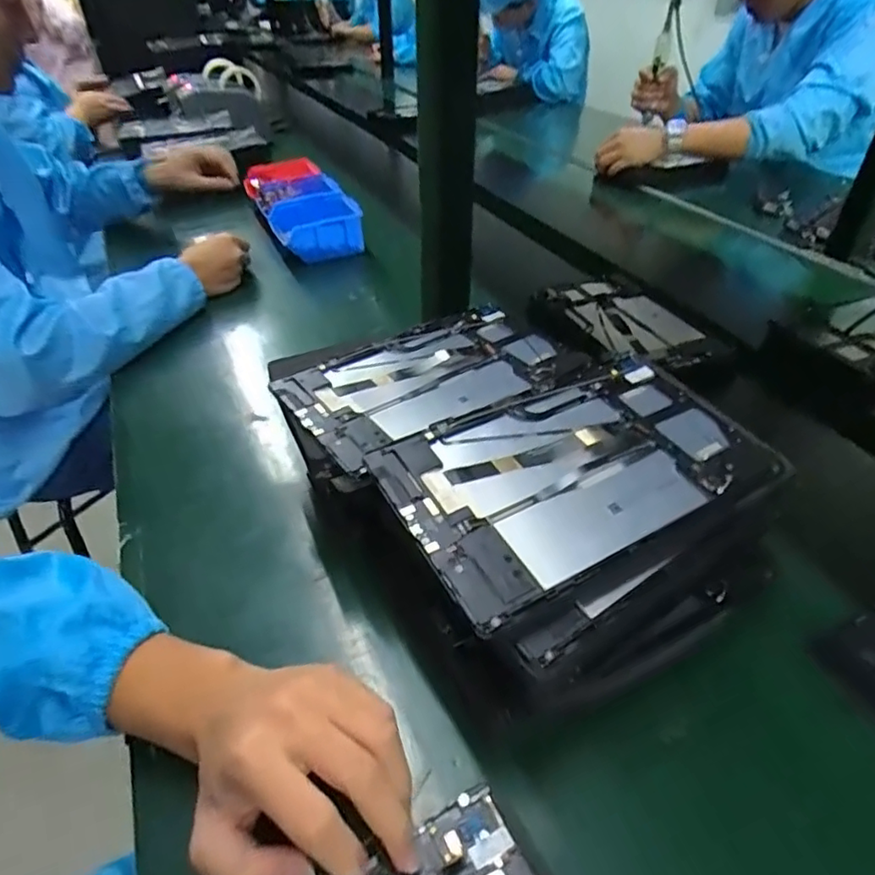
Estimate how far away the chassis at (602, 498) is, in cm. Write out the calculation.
Edge pixels: (440, 582), (763, 442)
True size ~ 23.3 cm
Size in pixels = sqrt((763 - 440)**2 + (582 - 442)**2) = 352 px
Focal length ~ 580 px
Distance = focal length * true size / size in pixels = 580 * 23.3 / 352 = 38.4 cm
